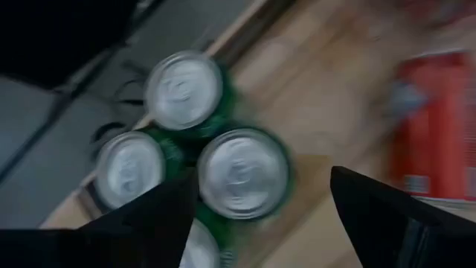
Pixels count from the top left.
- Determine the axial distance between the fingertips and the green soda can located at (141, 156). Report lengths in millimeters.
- 48 mm.
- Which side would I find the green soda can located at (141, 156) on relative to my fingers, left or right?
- Left.
